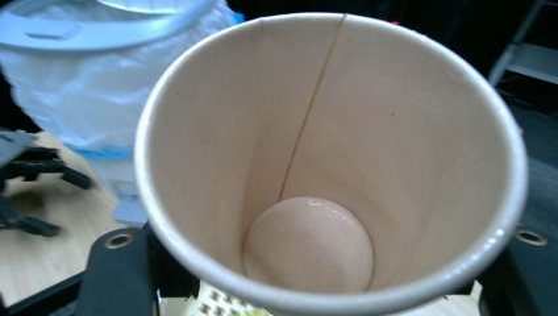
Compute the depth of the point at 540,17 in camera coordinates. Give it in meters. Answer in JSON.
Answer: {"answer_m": 1.413}
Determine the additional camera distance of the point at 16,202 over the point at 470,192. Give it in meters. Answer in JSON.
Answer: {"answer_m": 0.345}
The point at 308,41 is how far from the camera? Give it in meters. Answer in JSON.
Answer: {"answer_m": 0.099}
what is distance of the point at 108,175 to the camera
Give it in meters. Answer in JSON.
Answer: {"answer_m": 0.344}
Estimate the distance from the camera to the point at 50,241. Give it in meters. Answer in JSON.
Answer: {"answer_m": 0.368}
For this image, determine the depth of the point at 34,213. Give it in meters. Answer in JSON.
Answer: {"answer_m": 0.399}
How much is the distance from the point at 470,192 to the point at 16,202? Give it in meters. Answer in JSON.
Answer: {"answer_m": 0.554}
